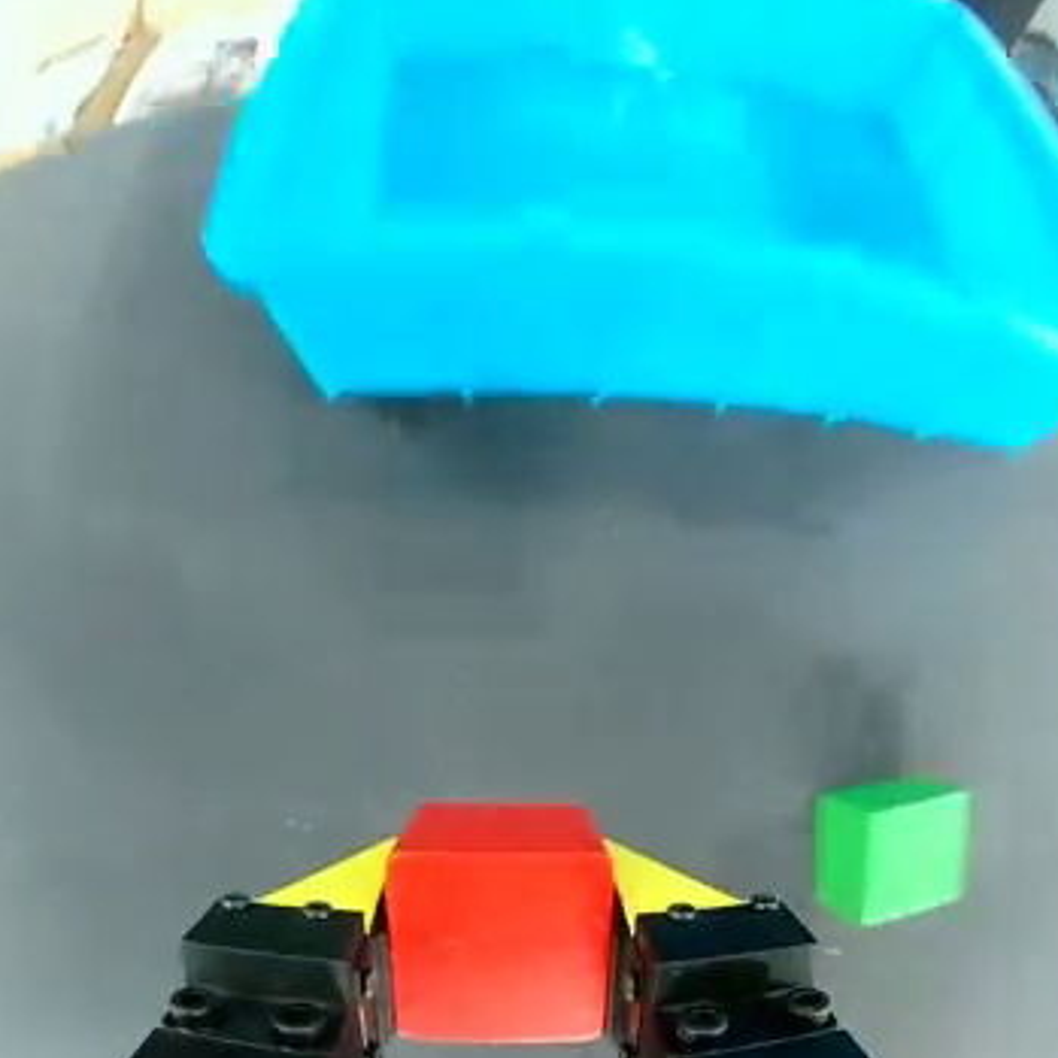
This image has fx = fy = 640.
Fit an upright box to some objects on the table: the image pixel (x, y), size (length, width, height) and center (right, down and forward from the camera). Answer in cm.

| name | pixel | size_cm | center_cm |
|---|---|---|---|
| green cube | [883, 850] | [3.7, 3.5, 2.9] | [9.4, 7.8, 13.3] |

